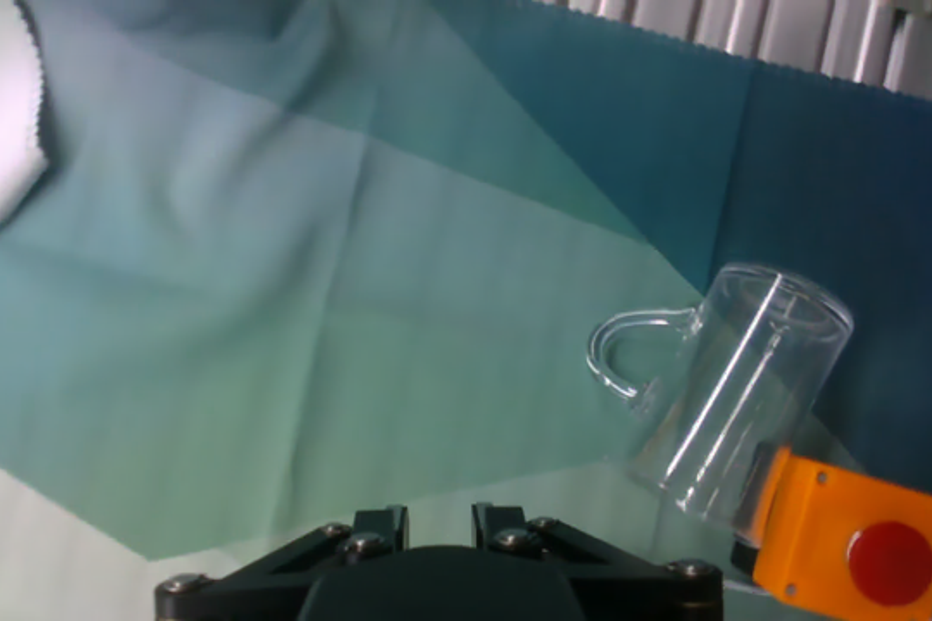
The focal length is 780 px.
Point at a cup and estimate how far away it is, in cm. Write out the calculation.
Location: (722, 404)
Edge pixels: (654, 488), (751, 264)
Apparent size = sqrt((751 - 654)**2 + (488 - 264)**2) = 244 px
True size ~ 13.8 cm
Distance = focal length * true size / apparent size = 780 * 13.8 / 244 = 44.1 cm
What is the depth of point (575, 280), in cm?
45.7
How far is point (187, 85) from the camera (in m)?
0.455
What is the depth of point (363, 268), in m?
0.454
